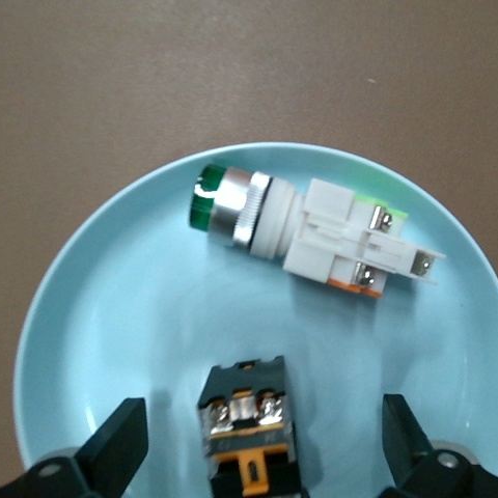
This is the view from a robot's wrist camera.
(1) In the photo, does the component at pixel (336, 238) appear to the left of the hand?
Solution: No.
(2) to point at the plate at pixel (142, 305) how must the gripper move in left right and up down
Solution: Left: 48 mm and up: 42 mm.
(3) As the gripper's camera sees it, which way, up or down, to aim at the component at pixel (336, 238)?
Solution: Up.
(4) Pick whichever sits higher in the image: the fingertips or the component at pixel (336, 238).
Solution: The component at pixel (336, 238).
